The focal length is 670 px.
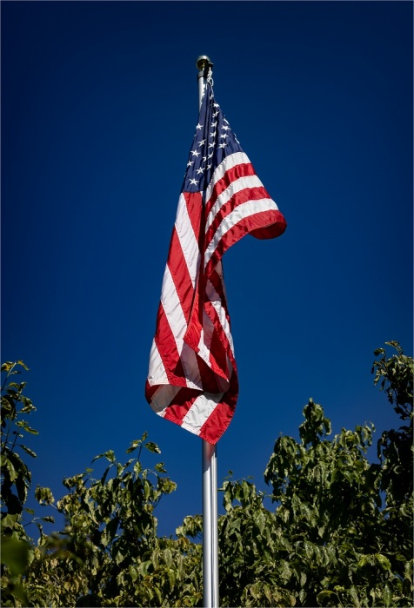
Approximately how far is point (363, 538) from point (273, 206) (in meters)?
3.10

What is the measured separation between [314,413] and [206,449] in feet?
9.79

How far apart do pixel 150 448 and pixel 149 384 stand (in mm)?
1027

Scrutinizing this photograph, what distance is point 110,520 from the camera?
580 centimetres

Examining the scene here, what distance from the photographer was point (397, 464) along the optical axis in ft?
18.8

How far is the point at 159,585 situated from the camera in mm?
5305

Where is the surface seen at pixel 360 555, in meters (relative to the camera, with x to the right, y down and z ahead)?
(1.25, 2.05, 5.45)

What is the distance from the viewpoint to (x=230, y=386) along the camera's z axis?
518cm

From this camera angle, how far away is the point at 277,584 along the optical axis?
5.59 meters

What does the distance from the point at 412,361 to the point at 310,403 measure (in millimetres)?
1847

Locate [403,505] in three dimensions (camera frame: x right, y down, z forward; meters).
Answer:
(1.63, 1.68, 5.56)

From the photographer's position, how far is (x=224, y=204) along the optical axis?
5434 millimetres

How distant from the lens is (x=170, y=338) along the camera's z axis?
5.26m

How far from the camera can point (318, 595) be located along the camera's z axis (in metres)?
5.14

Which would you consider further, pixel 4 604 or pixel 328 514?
pixel 328 514

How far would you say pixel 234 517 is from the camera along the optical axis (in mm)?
6098

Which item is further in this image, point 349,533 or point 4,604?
point 349,533

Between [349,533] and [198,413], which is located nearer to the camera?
[198,413]

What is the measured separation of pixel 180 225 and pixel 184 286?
1.92 feet

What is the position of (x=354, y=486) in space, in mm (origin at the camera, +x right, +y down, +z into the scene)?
(1321, 1640, 6000)

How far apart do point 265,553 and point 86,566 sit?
1.49 metres
